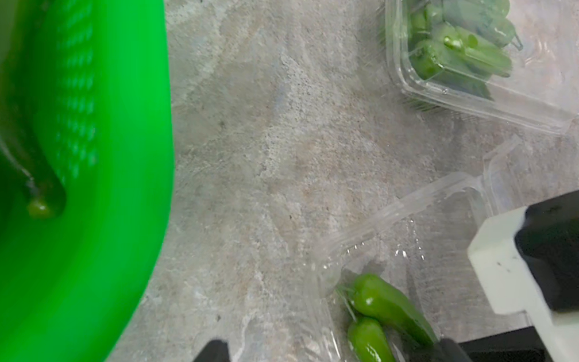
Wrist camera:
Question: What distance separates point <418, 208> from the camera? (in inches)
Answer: Approximately 10.5 inches.

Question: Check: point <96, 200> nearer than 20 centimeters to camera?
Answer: Yes

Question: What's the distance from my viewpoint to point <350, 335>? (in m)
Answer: Its depth is about 0.224 meters.

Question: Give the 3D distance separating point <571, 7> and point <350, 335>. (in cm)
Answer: That's roughly 44.2 centimeters.

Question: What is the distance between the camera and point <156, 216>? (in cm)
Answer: About 10.8 centimeters from the camera.

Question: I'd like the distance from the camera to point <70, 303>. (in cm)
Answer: Roughly 10.0 centimeters.

